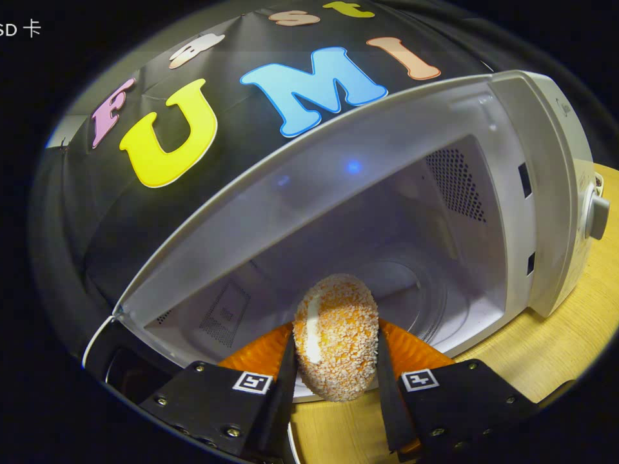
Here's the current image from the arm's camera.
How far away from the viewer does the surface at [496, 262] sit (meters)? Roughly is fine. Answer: 0.10
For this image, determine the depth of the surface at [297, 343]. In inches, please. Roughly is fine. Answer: 4
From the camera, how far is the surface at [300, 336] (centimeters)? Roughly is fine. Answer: 12
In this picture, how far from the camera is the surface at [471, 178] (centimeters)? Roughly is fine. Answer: 8
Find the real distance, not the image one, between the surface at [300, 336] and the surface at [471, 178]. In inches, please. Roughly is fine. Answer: 6
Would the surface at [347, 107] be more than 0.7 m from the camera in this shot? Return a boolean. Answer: false
